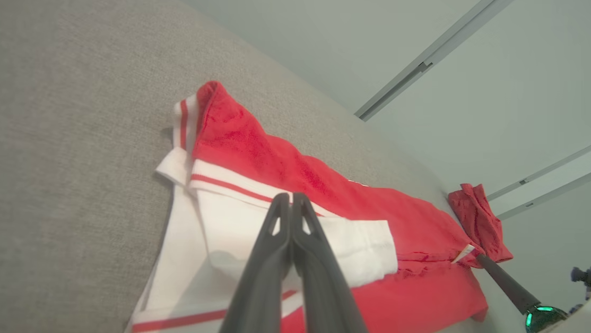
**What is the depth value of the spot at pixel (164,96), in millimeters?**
186

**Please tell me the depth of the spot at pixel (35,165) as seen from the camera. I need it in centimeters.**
11.3

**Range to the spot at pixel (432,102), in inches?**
33.5

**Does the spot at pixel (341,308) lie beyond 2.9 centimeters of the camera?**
Yes.

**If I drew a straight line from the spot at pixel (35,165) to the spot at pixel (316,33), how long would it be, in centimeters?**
64.4

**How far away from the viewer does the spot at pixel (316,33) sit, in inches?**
25.4

